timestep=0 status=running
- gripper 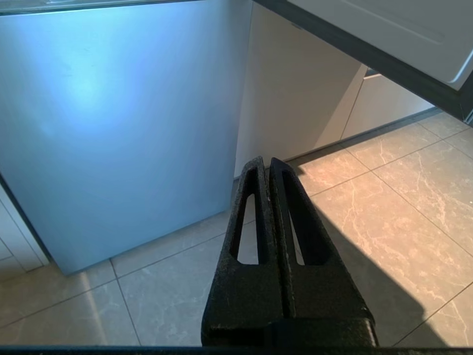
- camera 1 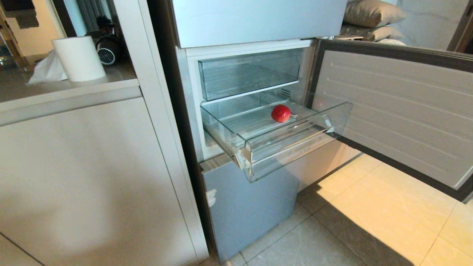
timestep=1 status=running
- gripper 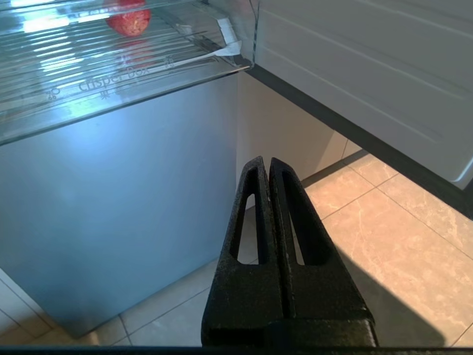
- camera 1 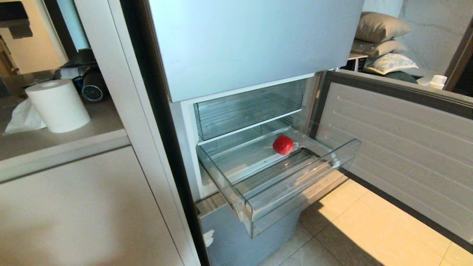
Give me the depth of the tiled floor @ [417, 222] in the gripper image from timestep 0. ~127cm
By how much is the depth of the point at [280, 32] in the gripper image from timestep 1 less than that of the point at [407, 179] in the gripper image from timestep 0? 100cm
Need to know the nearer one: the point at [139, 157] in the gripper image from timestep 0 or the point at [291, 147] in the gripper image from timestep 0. the point at [139, 157] in the gripper image from timestep 0
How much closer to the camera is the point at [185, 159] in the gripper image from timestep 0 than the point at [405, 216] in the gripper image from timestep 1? 39cm
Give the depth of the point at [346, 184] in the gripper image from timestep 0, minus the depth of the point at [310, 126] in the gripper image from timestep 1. 27cm
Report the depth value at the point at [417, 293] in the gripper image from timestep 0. ~106cm
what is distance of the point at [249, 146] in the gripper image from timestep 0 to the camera ~115cm
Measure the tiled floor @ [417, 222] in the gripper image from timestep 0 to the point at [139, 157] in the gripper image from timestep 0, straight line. ~109cm
